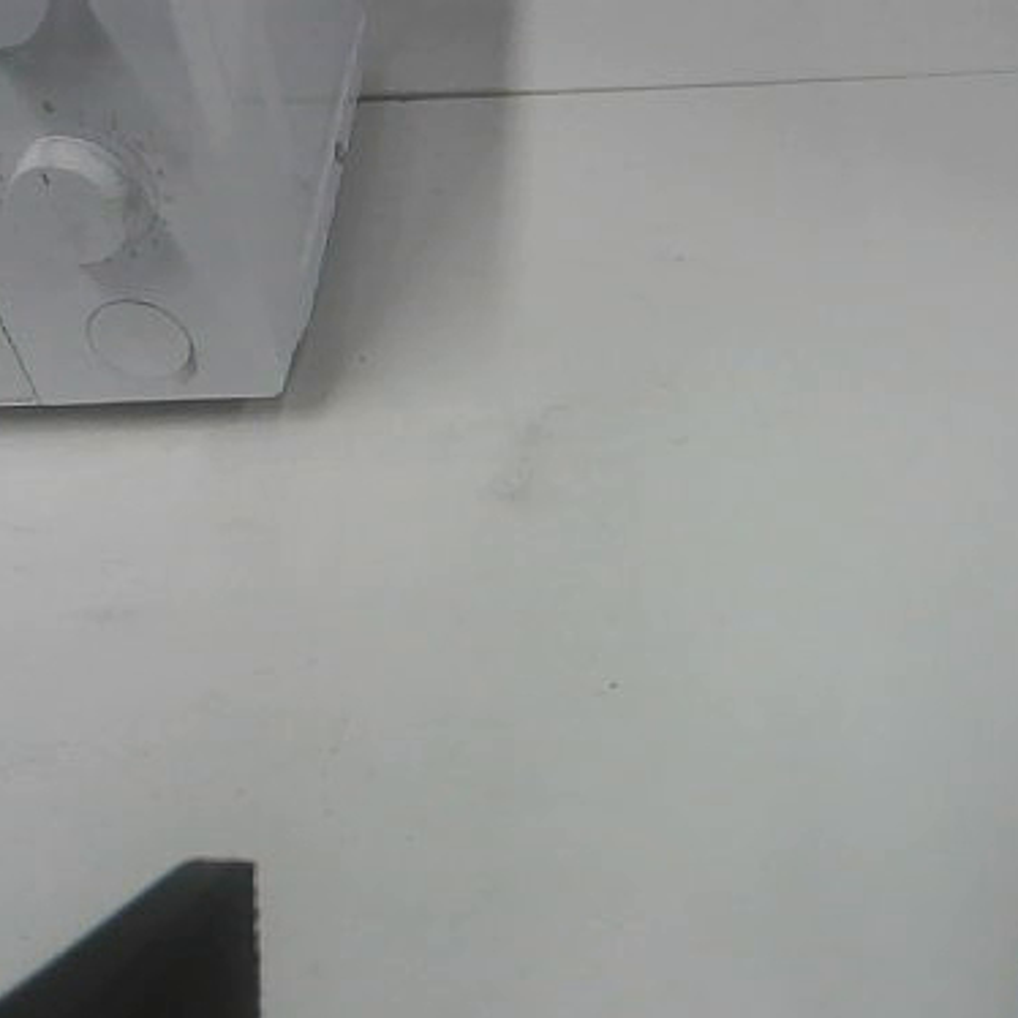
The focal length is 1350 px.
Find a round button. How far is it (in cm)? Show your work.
Location: (140, 338)
Edges: (88, 340), (189, 340)
Span in the image = 189 − 88 = 101 px
Real span ≈ 3.6 cm
Distance = focal length × real span / span in the image = 1350 × 3.6 / 101 = 48.1 cm
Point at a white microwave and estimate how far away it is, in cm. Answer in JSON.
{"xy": [50, 202], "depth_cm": 43.4}
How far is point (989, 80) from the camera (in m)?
0.688
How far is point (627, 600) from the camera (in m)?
0.467
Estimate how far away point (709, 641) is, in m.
0.454
